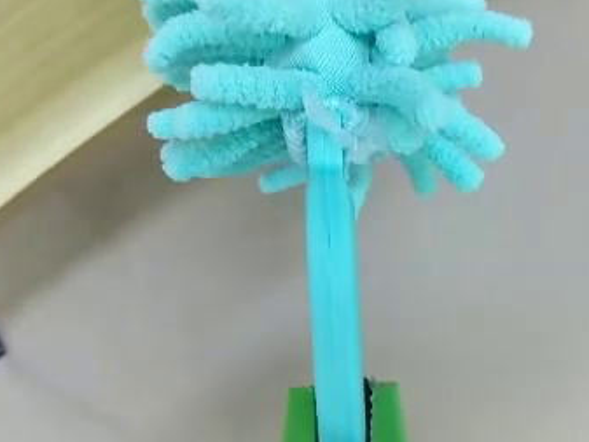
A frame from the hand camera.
Going by depth from the camera, is the duster handle at (331, 287) the nearer one relative to pixel (528, 119)? -> Yes
Going by depth from the camera, is pixel (558, 400) the nearer one relative to pixel (124, 96)? -> No
Going by depth from the camera, is pixel (205, 325) the nearer one relative to pixel (360, 110)? -> No
Going by depth from the camera, is pixel (313, 110) the nearer one relative to pixel (90, 383)? -> Yes
